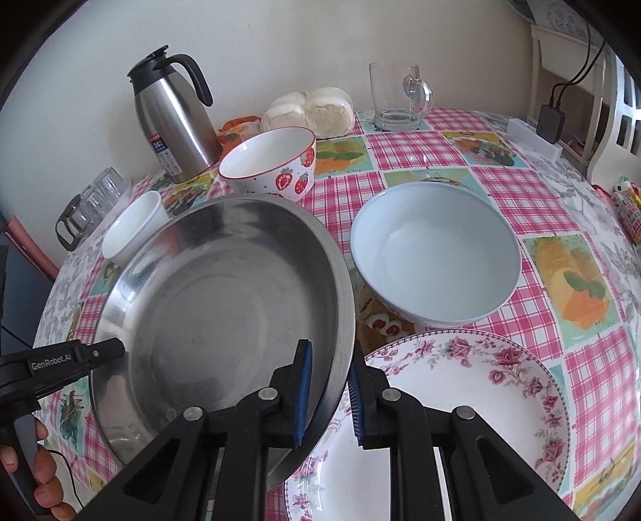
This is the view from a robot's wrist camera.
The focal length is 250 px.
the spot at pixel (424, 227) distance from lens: 17.7 centimeters.
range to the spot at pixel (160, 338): 17.0 centimeters.
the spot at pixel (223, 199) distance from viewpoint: 19.1 centimeters.
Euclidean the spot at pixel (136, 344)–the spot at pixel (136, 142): 60.5 centimeters.
